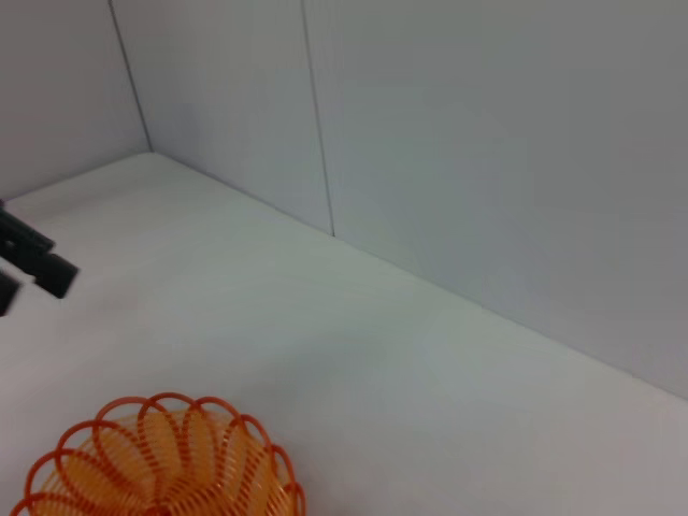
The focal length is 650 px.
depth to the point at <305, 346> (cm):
49.2
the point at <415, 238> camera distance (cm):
53.3
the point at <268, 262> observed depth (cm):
60.4
